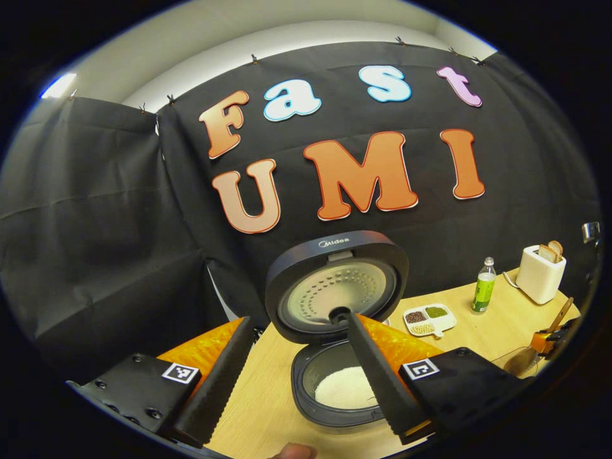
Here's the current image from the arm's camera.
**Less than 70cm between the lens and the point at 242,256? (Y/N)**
N.

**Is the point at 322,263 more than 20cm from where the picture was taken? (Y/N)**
Y.

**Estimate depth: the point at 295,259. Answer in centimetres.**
About 25.1cm.

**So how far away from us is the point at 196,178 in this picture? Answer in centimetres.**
About 88.6cm.

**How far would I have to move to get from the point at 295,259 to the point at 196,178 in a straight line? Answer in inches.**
About 35.3in.

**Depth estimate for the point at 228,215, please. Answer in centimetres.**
About 87.8cm.

